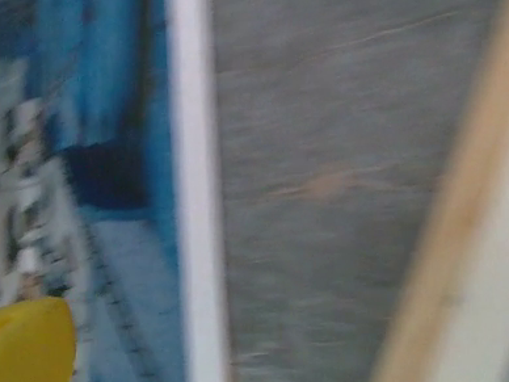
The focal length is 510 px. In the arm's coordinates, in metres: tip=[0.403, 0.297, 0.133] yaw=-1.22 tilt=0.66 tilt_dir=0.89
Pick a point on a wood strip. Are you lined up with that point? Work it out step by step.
Wood strip: at (428, 305)
Spot straight below the gripper: (407, 247)
Offset right in the picture ≈ 0.009 m
Offset up in the picture ≈ -0.018 m
Picture right, in the arm's axes = (cos(yaw), sin(yaw)) = (cos(-1.22), sin(-1.22)) = (0.344, -0.939)
Picture up, in the arm's axes = (-sin(yaw), cos(yaw)) = (0.939, 0.344)
Move = offset right × picture right + offset up × picture up = 0.009 × (0.344, -0.939) + (-0.018) × (0.939, 0.344) = (-0.014, -0.015) m
Goal = tip + move = (0.403, 0.297) + (-0.014, -0.015) = (0.389, 0.282) m
Length of the move = √((-0.014)² + (-0.015)²) = 0.021 m
Lined up (within 0.02 m)? 0.021 ≥ 0.02, so no
